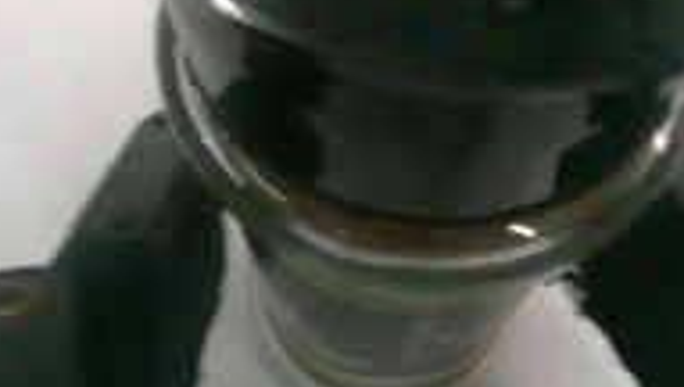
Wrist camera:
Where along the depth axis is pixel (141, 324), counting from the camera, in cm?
7.4 cm

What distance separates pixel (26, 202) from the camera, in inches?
5.3 in

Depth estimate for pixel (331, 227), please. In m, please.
0.064 m

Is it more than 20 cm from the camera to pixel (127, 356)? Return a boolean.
false

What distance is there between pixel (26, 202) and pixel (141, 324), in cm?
7.1 cm

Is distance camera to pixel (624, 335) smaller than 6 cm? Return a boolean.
false

